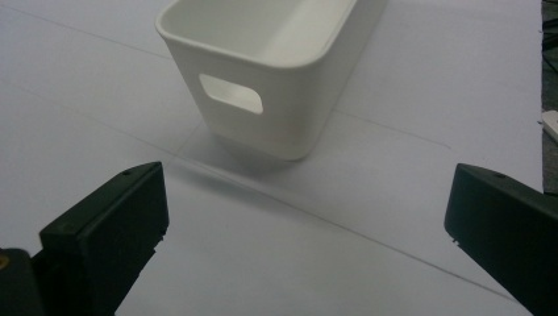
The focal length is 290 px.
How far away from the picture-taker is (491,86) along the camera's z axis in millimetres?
251

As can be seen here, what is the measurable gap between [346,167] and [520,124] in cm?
14.8

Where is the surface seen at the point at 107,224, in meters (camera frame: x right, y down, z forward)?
(-0.038, 0.015, 0.063)

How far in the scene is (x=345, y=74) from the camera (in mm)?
234

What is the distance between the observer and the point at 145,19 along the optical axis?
332mm

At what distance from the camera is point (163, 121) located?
0.24m

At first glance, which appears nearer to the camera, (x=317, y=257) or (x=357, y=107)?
(x=317, y=257)

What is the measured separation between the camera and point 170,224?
19.4cm

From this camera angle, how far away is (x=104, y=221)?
0.203ft

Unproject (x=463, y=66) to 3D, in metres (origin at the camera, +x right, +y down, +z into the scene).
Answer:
(0.173, -0.085, 0.265)

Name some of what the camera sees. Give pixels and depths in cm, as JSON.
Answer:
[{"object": "bin", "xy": [269, 62], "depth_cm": 13.0}]

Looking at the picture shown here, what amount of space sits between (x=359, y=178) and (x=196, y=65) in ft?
0.44

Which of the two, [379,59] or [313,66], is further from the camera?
[379,59]

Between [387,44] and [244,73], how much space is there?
206 mm

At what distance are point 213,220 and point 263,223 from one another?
1.35 inches

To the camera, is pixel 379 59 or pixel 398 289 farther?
pixel 379 59

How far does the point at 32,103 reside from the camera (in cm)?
26.5

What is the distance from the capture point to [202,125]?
0.789 feet
